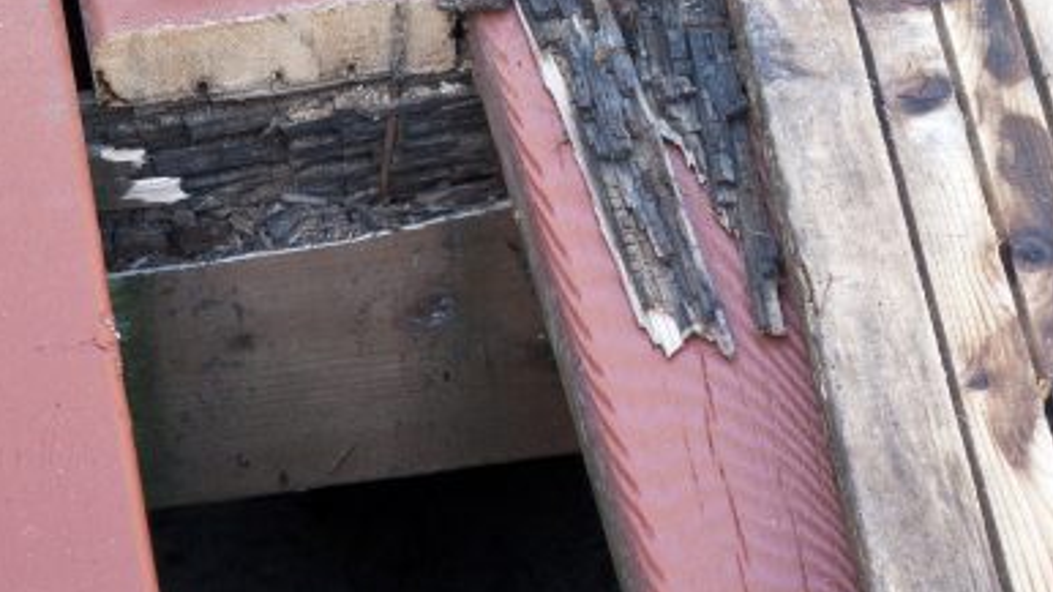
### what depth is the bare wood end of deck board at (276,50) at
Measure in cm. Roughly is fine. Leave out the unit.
120

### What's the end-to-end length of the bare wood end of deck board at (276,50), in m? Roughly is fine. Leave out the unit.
0.14

